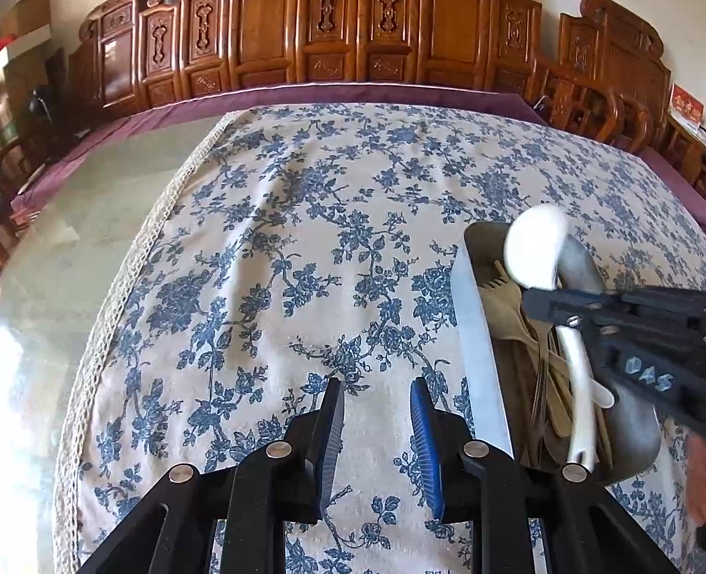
Query: Between the tray at (477,338) and the point at (154,258), which is further from where the shot was taken?
Result: the point at (154,258)
Query: Which one's nearer, the point at (226,464) or the point at (295,238)?
Result: the point at (226,464)
Query: Estimate the depth separation of the point at (175,222) relative to the cloth at (273,263). In m, please. A rough figure will do.
Result: about 0.05 meters
Query: Quick one: depth of the point at (546,196), in m? A rough figure will do.
Result: about 0.37 meters
Query: Determine whether the point at (150,302) is located at a distance greater than 0.1 meters from the camera. (Y/N)
Result: Y
Query: How far is the point at (500,132) from me, looking through this camera, in m? A rough figure will do.
Result: about 0.50 meters
